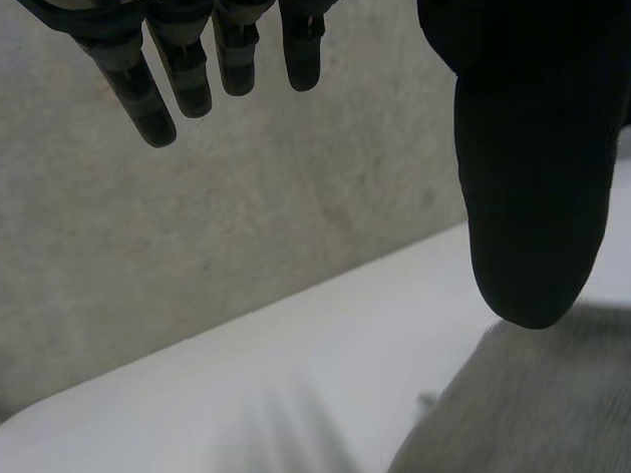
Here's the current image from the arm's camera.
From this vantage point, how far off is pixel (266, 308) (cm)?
60.7cm.

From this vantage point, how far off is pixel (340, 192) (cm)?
63.6cm.

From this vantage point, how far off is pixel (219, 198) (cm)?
60.8cm.

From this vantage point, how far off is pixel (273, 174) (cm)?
62.3cm.

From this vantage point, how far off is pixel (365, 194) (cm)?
64.1cm.

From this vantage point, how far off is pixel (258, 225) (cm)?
61.4cm.

